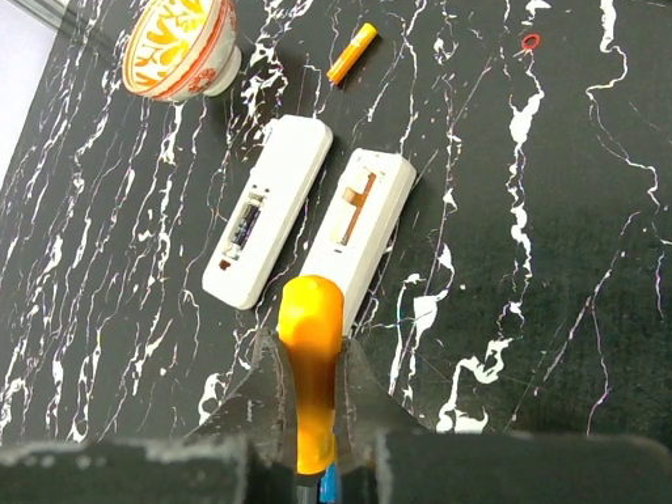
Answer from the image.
[request] Distance of the white remote located at (282,174) from the lens?
[reply] The white remote located at (282,174) is at a depth of 32.9 centimetres.
[request] How much length does the white remote located at (282,174) have?
[reply] From one end to the other, the white remote located at (282,174) is roughly 13.0 centimetres.
[request] Estimate the distance between the camera and the orange battery located at (343,63).
[reply] Relative to the camera, the orange battery located at (343,63) sits at a depth of 34.2 centimetres.
